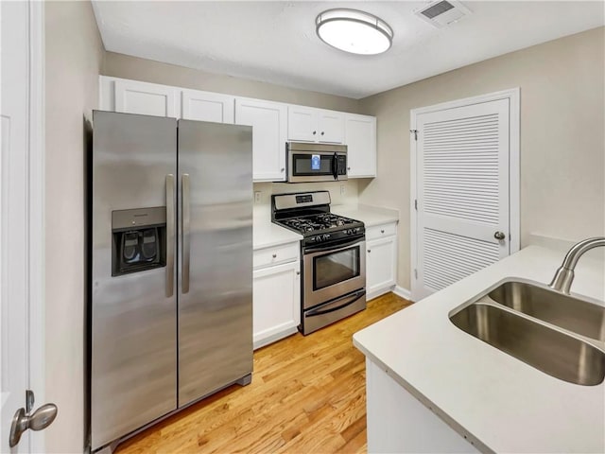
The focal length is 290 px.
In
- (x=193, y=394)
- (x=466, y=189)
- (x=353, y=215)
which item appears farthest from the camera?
(x=353, y=215)

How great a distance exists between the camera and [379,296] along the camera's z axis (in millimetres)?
3408

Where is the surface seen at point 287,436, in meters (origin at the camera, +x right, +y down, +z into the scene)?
(-0.08, 1.18, 1.66)

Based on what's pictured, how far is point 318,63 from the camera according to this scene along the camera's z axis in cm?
246

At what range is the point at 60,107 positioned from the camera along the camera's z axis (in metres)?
1.04

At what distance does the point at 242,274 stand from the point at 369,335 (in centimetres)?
108

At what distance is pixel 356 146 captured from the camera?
3.33 meters

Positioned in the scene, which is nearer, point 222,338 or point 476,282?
point 476,282

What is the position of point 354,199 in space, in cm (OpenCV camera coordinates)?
(68, -37, 385)

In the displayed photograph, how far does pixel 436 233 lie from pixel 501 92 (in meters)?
1.32

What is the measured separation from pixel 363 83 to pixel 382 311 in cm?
237

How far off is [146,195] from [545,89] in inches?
111

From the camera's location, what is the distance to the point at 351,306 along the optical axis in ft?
9.80

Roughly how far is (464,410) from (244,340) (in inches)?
60.2

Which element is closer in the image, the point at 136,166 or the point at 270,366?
the point at 136,166

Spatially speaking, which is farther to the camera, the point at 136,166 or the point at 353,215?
the point at 353,215

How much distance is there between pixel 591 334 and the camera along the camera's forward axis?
132cm

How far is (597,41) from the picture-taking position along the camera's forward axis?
1.91 m

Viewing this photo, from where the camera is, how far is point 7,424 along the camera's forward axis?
0.62 m

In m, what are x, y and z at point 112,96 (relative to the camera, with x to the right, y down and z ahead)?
(-1.28, -0.88, 1.98)

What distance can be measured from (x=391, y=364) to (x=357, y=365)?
4.86ft

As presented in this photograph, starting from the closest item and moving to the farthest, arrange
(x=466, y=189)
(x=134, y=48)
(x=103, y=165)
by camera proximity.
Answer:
(x=103, y=165)
(x=134, y=48)
(x=466, y=189)

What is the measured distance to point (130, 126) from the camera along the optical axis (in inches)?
58.9
